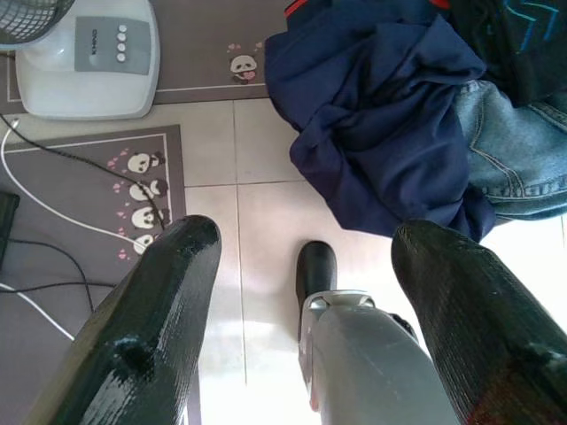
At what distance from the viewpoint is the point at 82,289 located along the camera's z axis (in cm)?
64.4

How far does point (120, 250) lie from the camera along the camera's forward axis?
0.659 m

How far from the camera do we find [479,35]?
0.316 m

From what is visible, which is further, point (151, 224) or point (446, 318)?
point (151, 224)

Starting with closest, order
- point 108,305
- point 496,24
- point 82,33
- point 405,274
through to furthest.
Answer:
point 108,305 < point 405,274 < point 496,24 < point 82,33

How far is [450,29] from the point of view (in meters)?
0.293

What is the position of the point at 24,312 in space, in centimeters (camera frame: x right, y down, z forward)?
(-47.2, 18.0, 63.1)

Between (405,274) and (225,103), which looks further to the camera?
(225,103)

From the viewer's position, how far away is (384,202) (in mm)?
342

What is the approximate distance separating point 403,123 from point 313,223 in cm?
36.5

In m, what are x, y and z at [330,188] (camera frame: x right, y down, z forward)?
(0.044, -0.025, 0.373)

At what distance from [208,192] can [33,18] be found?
1.170 ft

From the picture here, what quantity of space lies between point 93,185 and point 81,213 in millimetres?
58

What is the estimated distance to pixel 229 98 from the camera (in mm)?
688

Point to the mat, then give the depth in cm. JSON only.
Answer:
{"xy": [132, 190], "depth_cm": 67.3}

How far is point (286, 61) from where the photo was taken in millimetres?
347

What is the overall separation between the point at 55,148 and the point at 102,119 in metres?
0.112

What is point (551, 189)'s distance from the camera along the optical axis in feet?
1.044
